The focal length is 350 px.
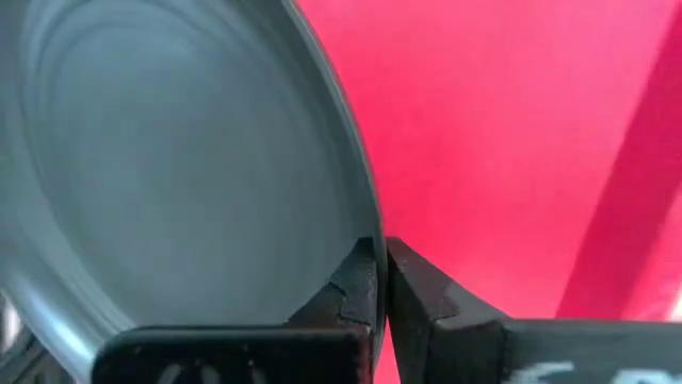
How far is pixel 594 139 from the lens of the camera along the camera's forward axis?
0.373 feet

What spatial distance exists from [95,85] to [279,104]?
0.272ft

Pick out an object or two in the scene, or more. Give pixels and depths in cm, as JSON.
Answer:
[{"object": "tray", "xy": [213, 160], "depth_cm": 13.0}]

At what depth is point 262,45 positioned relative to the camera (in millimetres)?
109

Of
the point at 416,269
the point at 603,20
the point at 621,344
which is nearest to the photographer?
the point at 621,344

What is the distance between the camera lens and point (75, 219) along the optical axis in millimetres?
162

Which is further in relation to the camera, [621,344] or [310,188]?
[310,188]

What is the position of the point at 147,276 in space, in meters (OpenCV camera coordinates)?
(-0.091, 0.038, 0.157)

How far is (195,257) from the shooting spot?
0.14 metres

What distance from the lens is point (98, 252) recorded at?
163mm

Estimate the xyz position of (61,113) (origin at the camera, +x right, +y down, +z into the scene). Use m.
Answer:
(-0.121, -0.034, 0.146)

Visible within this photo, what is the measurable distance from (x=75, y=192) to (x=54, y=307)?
59 mm

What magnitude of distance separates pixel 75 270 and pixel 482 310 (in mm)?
190

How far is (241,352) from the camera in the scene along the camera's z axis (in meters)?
0.04

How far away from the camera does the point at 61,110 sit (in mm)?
145

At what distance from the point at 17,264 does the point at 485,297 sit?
213 millimetres

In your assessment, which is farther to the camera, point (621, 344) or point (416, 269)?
point (416, 269)

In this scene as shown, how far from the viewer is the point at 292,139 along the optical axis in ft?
0.38
